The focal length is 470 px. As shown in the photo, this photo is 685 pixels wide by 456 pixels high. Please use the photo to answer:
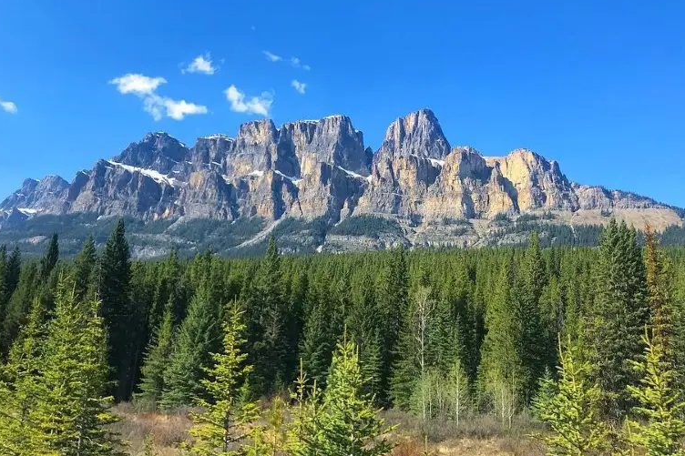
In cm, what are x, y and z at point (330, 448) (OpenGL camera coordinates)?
(-27, -482, -1029)

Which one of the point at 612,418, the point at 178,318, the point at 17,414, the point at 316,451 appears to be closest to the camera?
the point at 316,451

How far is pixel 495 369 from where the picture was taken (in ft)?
152

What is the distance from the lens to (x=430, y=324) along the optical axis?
54.3 m

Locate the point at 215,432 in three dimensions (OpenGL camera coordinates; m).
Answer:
(-3.13, -5.06, -11.63)

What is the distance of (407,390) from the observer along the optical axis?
51624 millimetres

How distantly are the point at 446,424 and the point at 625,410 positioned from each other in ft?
42.5

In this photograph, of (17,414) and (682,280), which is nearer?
(17,414)

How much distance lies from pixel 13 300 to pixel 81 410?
169 ft

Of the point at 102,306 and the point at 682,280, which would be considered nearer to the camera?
the point at 102,306

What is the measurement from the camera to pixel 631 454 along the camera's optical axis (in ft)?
39.8

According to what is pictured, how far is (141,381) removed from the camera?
5458cm

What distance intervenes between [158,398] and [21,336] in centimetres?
1320

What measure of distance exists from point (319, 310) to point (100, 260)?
2438 centimetres

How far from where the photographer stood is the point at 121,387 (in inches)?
2135

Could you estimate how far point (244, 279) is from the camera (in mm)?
63337

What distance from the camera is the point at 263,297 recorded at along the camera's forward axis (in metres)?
54.2

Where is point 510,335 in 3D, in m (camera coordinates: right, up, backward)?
(17.19, -11.01, -47.71)

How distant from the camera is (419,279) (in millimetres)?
70017

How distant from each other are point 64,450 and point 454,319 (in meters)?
48.0

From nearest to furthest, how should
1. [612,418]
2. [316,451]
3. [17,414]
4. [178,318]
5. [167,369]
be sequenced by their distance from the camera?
[316,451] < [17,414] < [612,418] < [167,369] < [178,318]

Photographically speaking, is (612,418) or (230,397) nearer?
(230,397)

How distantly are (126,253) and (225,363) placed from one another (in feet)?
148
